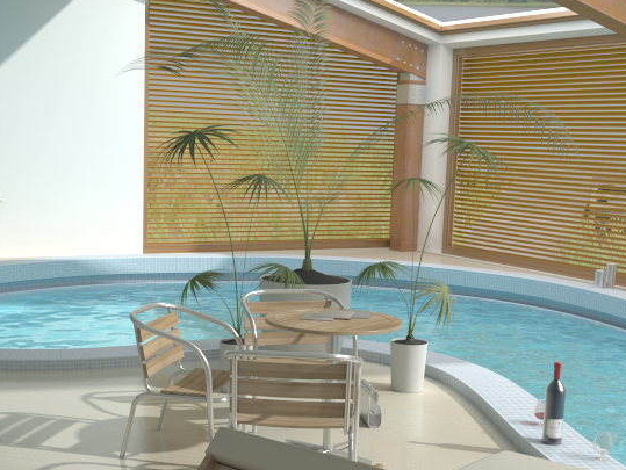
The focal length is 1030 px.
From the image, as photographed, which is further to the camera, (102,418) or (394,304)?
(394,304)

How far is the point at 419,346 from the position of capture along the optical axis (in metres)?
6.69

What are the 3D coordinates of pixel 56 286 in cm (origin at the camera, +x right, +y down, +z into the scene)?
(-312, 62, 1249)

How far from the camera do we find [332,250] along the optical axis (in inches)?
604

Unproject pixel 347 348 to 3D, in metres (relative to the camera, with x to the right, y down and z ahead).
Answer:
(0.26, 0.86, 7.75)

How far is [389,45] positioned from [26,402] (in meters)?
10.1

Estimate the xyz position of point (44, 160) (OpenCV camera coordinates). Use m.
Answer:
(-3.38, -0.93, 13.06)

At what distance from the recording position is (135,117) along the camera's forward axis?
536 inches

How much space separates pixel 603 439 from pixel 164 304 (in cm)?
239

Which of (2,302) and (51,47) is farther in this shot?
(51,47)

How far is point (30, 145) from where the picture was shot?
1295 cm

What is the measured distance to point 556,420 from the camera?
5.36 meters

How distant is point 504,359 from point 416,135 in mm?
6835

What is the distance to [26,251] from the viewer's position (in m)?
13.0

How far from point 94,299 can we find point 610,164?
654 cm

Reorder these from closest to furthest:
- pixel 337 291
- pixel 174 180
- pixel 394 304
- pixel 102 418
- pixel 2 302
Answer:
1. pixel 102 418
2. pixel 337 291
3. pixel 2 302
4. pixel 394 304
5. pixel 174 180

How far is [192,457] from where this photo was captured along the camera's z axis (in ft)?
17.0

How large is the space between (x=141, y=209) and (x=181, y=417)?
810cm

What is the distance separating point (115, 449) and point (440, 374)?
2.65 m

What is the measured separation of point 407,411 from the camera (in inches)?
246

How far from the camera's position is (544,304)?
40.3 ft

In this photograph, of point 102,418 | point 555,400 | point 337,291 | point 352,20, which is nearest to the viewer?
point 555,400

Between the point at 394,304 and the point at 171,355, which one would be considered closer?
the point at 171,355
